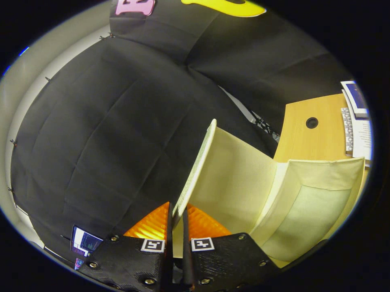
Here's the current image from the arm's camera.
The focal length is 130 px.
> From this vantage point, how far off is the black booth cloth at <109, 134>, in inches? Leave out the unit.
23
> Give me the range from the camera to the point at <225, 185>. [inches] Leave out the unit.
7
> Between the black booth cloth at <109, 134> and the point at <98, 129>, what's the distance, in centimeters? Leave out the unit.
7
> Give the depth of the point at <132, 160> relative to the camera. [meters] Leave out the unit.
0.63
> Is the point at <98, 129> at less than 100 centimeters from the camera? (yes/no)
yes
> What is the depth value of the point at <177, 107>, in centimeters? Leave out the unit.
71
